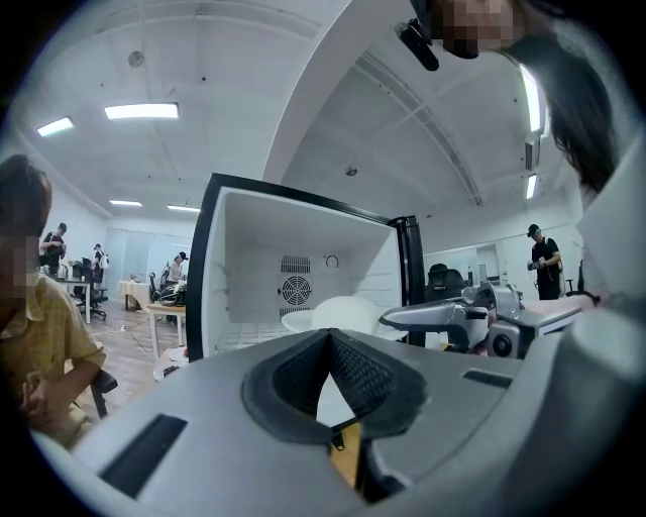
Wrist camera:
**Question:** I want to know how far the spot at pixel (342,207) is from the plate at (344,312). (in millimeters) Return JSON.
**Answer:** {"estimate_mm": 191}

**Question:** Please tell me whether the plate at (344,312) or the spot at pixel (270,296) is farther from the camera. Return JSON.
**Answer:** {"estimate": "spot at pixel (270,296)"}

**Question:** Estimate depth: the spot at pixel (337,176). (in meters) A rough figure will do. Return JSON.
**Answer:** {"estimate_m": 2.46}

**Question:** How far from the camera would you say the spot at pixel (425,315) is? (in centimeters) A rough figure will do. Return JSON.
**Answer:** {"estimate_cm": 13}

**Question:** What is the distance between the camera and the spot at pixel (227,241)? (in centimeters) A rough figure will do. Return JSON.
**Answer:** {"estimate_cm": 25}

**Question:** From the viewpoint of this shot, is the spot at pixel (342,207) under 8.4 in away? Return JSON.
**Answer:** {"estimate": false}

